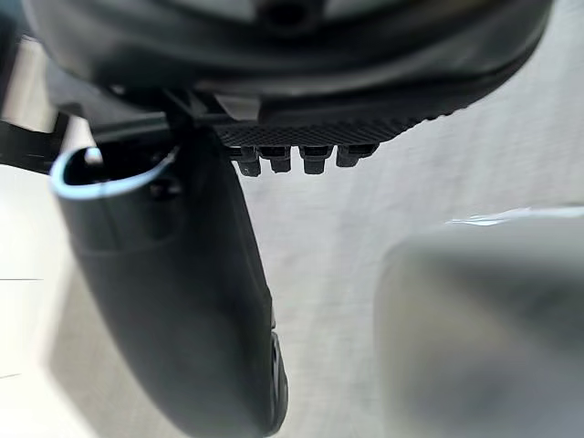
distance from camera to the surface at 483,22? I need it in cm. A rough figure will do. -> About 5 centimetres.
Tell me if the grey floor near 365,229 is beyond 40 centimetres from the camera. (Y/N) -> Y.
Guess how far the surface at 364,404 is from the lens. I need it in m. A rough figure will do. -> Somewhere near 0.58 metres.
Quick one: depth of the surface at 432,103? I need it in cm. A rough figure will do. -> 6 centimetres, roughly.
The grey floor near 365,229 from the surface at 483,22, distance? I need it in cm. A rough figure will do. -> 61 centimetres
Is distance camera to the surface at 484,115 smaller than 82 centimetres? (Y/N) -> Y.
